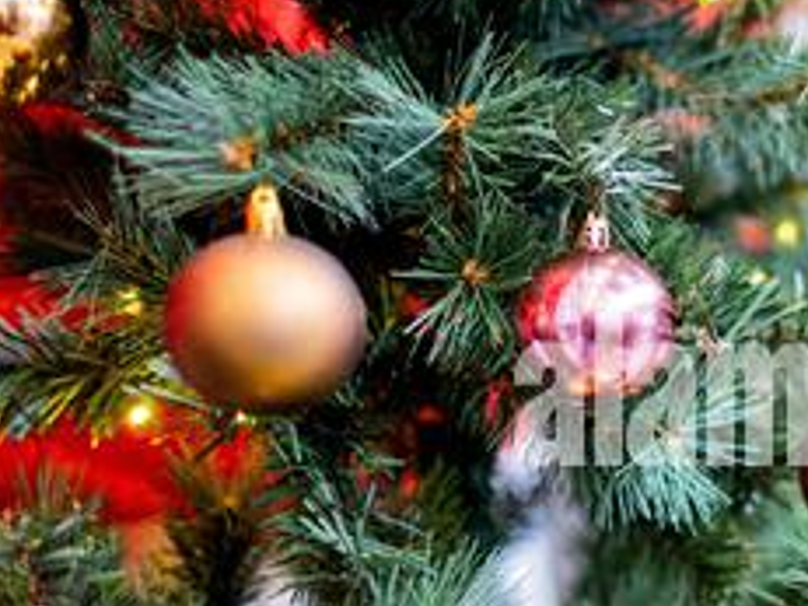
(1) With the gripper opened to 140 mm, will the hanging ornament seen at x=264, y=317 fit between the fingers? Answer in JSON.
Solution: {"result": true}
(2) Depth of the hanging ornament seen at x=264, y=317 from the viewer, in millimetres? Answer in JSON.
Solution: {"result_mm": 622}
